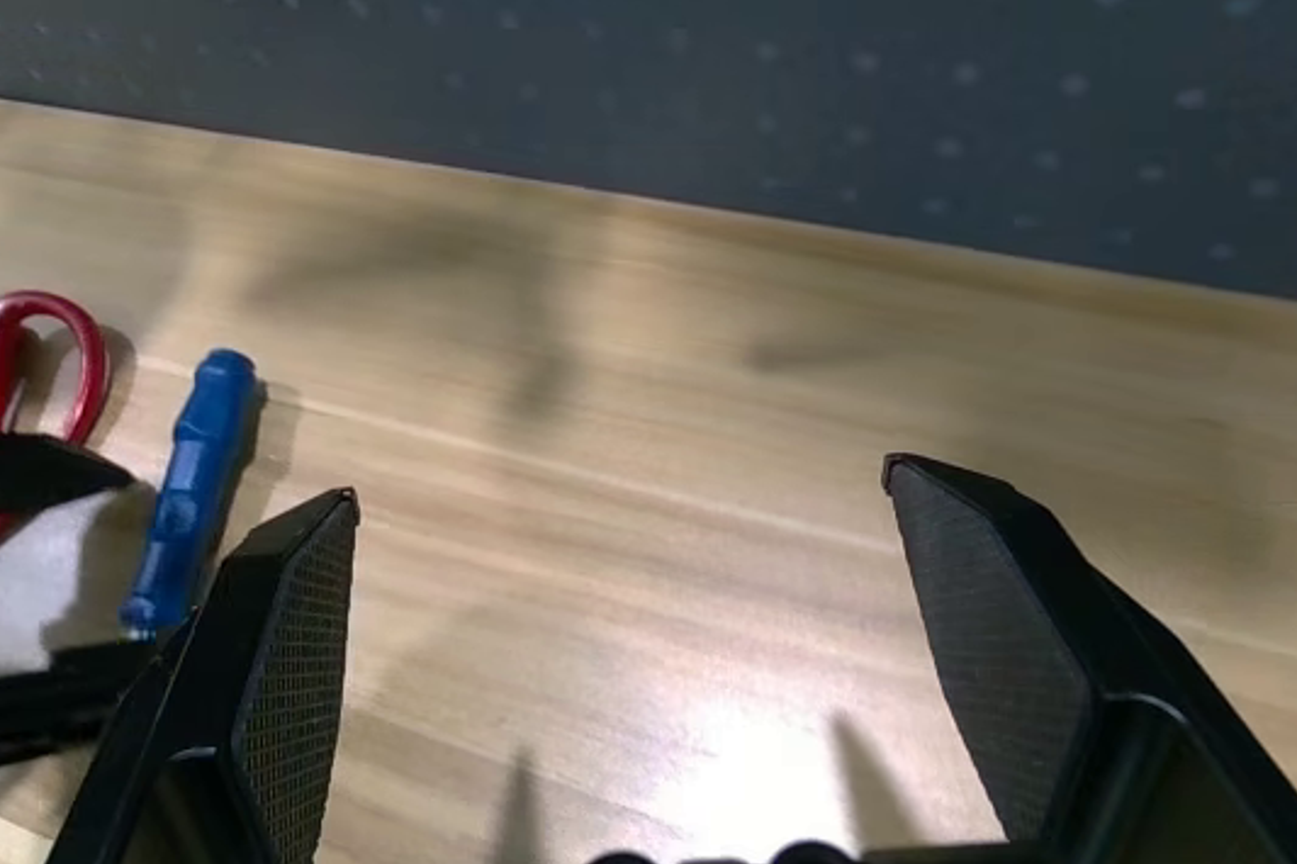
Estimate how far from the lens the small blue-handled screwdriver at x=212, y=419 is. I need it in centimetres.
Around 25.4 centimetres.
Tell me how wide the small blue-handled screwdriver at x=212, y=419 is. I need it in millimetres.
Around 16 millimetres.
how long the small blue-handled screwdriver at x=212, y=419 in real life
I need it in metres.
Around 0.078 metres.
